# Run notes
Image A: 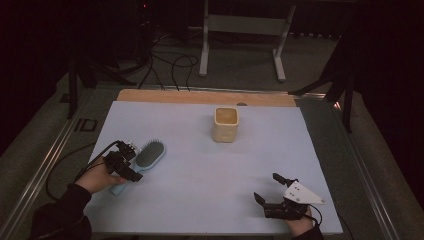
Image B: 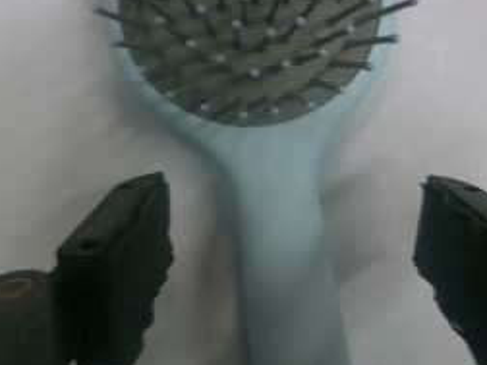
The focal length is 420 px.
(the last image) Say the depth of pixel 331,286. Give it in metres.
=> Approximately 0.091 meters.
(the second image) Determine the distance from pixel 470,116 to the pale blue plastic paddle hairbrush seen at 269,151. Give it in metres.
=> About 0.068 meters.
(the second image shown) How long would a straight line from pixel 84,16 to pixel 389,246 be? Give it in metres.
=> ~0.109 meters
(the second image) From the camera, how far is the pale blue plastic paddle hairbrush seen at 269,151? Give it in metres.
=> 0.090 meters, roughly.
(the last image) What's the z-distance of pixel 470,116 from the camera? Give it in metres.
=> The depth is 0.120 meters.
